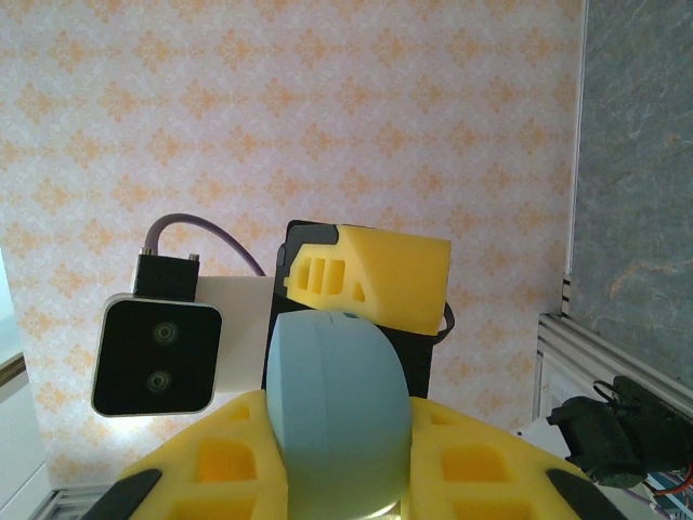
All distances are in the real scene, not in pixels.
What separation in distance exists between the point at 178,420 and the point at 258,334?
709 millimetres

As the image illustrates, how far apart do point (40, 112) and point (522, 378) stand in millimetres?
954

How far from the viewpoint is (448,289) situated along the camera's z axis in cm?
76.9

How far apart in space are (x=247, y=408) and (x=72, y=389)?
2.772 ft

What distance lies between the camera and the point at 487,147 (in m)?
0.725

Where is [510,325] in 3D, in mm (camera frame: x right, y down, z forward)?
(300, 130, 793)

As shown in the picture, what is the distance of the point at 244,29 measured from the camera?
0.656 metres

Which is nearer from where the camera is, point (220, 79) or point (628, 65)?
point (628, 65)

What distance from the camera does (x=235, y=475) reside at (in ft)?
0.229

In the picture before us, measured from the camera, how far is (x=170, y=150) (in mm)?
681

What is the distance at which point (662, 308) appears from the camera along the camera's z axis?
0.505m

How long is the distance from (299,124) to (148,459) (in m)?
0.676

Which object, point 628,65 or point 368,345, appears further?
point 628,65

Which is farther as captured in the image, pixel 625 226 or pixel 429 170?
pixel 429 170

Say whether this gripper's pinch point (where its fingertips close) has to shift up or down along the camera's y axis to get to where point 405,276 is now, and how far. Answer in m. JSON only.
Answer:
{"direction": "up", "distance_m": 0.030}

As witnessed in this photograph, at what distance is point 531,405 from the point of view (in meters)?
0.832

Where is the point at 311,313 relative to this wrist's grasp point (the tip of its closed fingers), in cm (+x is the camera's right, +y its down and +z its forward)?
(-0.9, -2.2, 0.4)

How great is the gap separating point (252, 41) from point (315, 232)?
0.630 meters

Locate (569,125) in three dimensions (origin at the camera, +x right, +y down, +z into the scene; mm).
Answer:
(378, -228, 728)

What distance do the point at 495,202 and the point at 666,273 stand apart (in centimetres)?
29.9

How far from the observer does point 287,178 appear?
2.315 ft

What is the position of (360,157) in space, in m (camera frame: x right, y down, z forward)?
(0.015, -0.165, 0.709)

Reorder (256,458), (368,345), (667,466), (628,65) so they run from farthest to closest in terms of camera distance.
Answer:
1. (628,65)
2. (667,466)
3. (368,345)
4. (256,458)

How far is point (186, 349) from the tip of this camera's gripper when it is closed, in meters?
0.089

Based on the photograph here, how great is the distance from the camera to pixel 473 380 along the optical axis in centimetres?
81.0

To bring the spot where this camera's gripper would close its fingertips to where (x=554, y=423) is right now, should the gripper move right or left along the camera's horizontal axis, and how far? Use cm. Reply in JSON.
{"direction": "right", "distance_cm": 23.1}

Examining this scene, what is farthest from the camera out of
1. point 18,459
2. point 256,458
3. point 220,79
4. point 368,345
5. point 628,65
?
point 18,459
